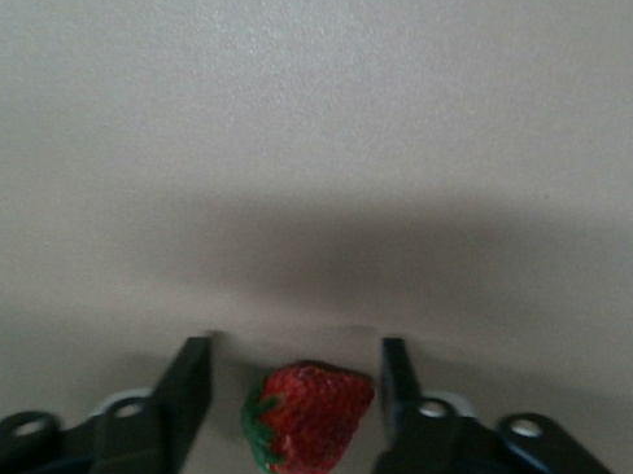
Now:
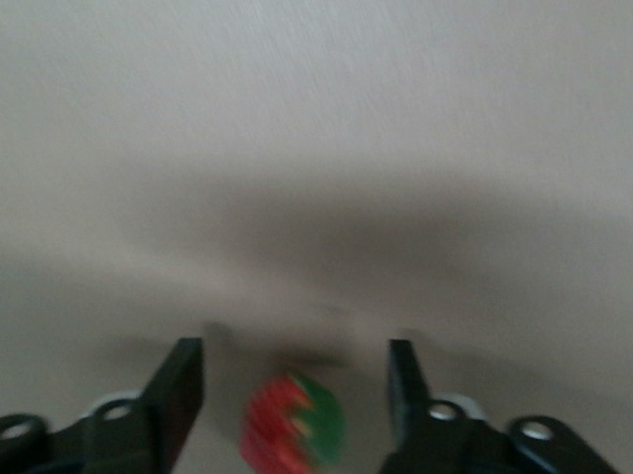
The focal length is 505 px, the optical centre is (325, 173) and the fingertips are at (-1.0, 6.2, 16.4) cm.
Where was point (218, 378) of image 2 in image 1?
[227, 388]
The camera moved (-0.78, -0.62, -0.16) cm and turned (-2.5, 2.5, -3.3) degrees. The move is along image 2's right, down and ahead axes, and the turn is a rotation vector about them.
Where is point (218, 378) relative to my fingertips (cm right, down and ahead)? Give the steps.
Match in image 1: (227, 388)
Lens distortion: small
With the camera's turn undone = (227, 388) rotated by (2.5, -2.5, 3.3) degrees = (194, 358)
Parallax in x = 194 - 218 = -24 px
Pixels from centre = 194 - 325 = -131 px
Depth = (focal length * move right - pixels from centre * move ahead) / parallax = (505 * (-0.78) - (-131) * (-0.16)) / (-24) = (-393.9 - 20.96) / (-24) = -414.86 / (-24) = 17.3 cm
Right of the camera = (x - centre x) * depth / focal length = (218 - 325) * 17.3 / 505 = -3.7 cm
Down from the camera = (y - centre y) * depth / focal length = (378 - 173) * 17.3 / 505 = 7.0 cm
From the fingertips = (right, down, depth) - fingertips = (-3.7, 7.0, 17.3) - (-1.0, 6.2, 16.4) = (-2.7, 0.8, 0.9) cm
If I closed now, would that point be between the fingertips? maybe
